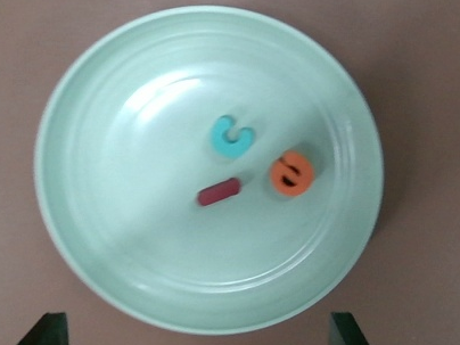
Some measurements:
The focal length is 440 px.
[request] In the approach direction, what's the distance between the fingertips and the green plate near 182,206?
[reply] 11 cm.
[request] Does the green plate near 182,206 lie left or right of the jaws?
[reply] Left.
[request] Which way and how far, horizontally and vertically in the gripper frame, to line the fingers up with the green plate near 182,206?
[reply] 2 cm to the left and 2 cm up.
